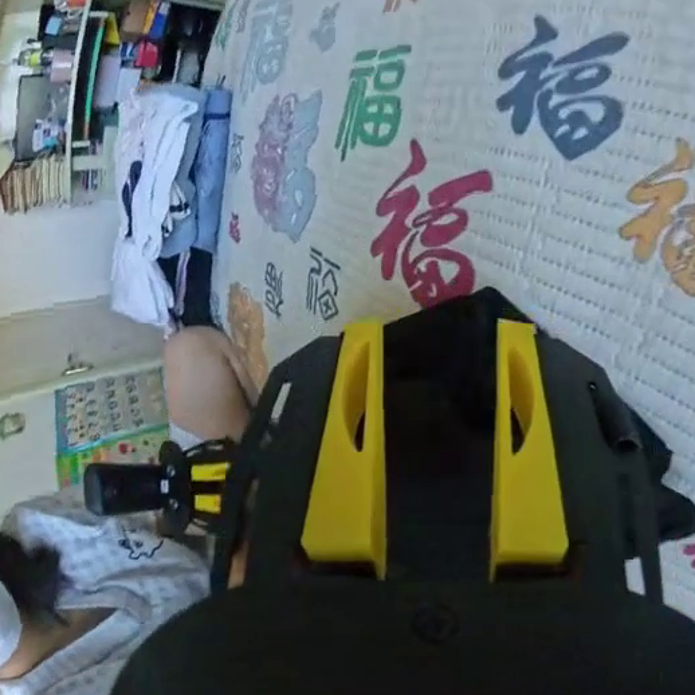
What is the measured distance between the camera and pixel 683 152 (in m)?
0.096

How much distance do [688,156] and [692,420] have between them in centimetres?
11.6

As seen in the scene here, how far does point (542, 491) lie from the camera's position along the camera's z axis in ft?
0.204

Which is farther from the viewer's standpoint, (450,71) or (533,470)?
(450,71)

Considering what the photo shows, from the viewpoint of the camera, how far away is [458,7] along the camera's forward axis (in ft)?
0.545

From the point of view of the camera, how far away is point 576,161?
5.39 inches

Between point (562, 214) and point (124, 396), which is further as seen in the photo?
point (124, 396)

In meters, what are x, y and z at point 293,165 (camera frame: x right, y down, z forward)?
(-0.061, -0.179, 0.355)

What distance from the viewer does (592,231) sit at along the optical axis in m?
0.139

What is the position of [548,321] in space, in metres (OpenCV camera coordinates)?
(0.099, -0.013, 0.169)

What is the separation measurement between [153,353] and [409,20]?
7.186 ft

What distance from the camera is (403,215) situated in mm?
239

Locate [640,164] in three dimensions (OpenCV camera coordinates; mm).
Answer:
(119, -79, 113)

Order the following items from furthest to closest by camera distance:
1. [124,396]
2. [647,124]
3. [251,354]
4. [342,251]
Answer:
[124,396]
[251,354]
[342,251]
[647,124]

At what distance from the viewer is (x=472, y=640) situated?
41 mm

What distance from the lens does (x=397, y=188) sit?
0.238m

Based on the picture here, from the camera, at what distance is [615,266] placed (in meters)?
0.134

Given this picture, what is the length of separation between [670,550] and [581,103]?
9.16 inches

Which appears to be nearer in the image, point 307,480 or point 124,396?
point 307,480

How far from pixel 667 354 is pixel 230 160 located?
0.567m

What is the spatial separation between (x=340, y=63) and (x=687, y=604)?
1.508 feet

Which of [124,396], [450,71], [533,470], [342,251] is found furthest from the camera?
[124,396]

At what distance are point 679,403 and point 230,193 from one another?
1.886 ft
